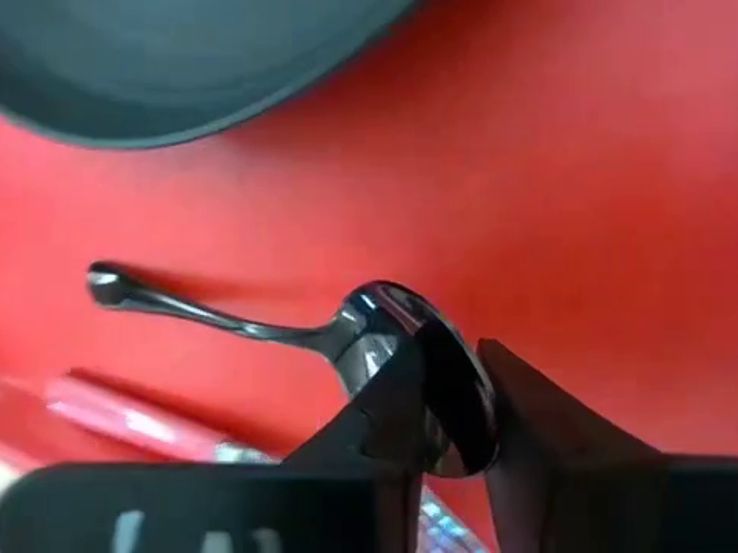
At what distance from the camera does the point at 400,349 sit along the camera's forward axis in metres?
0.098

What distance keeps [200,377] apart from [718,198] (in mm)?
154

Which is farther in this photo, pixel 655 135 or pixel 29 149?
pixel 29 149

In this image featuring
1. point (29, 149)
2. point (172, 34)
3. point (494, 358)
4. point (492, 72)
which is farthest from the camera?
point (29, 149)

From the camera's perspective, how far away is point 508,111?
113 mm

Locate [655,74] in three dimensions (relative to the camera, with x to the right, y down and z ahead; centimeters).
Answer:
(5.9, -4.2, 10.0)

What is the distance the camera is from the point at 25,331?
0.204 meters

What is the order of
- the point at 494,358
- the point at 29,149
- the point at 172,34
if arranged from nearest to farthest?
1. the point at 494,358
2. the point at 172,34
3. the point at 29,149

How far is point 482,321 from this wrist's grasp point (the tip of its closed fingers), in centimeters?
2.1

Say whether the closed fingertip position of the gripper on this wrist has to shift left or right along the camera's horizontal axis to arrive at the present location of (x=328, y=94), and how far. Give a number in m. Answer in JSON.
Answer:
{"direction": "left", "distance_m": 0.027}

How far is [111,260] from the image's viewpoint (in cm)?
17.7

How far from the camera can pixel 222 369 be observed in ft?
0.536

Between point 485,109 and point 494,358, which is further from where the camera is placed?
point 485,109

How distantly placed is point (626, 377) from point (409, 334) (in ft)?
0.180

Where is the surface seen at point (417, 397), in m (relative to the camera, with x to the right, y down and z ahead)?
(0.008, 0.019, 0.076)

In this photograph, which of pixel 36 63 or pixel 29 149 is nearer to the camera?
pixel 36 63

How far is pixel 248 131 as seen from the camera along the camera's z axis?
0.472 ft

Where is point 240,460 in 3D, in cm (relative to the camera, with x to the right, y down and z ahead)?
(-4.1, 5.9, 16.1)

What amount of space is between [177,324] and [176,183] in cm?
4.6

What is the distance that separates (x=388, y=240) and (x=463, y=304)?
0.026 m

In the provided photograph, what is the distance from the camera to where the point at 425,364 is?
91 millimetres

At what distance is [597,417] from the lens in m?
0.068

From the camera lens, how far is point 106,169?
0.558ft

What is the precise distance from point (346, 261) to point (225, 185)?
0.045 m

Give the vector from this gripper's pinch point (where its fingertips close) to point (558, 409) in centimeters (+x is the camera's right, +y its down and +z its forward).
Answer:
(1.2, 0.0, -3.7)

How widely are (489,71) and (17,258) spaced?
0.619ft

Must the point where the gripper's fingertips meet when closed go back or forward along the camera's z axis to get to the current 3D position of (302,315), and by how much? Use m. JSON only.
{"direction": "forward", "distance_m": 0.038}
